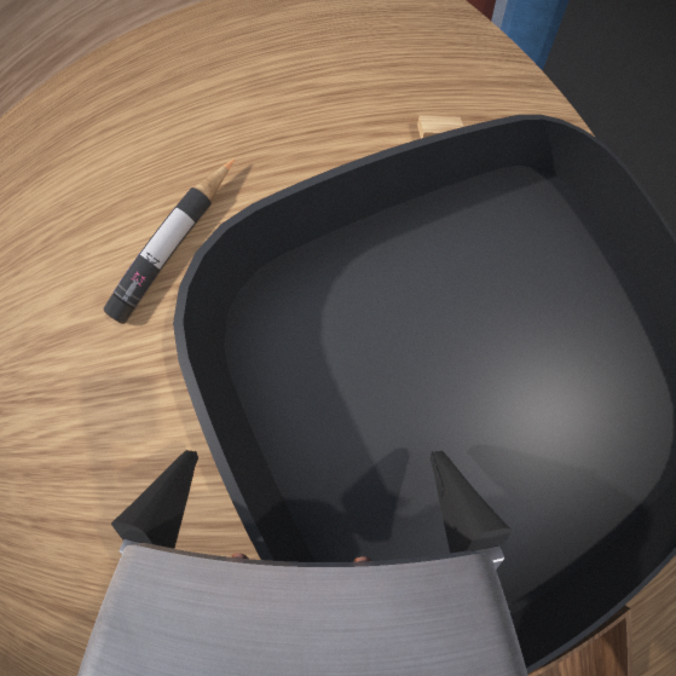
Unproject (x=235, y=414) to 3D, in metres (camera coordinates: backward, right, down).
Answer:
(-0.152, -0.048, 0.035)

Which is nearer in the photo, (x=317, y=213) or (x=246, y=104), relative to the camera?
(x=317, y=213)

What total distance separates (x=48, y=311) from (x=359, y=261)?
23.6 cm

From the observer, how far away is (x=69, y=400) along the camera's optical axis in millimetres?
179

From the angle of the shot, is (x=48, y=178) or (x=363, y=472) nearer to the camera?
(x=363, y=472)

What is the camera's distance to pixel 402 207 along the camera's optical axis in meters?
0.19

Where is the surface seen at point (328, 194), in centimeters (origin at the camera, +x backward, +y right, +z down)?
(-15.4, -0.5, -6.9)

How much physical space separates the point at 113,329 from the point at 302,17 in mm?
385

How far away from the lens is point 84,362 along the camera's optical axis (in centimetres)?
18.5

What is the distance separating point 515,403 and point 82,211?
34.2cm

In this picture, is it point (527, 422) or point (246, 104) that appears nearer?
point (527, 422)

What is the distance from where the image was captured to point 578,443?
0.15m

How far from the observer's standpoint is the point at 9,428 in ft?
0.58

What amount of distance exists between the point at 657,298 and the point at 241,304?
262 mm

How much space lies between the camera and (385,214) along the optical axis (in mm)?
188

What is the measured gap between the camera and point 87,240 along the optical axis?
210 millimetres

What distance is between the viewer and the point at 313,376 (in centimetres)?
16.8
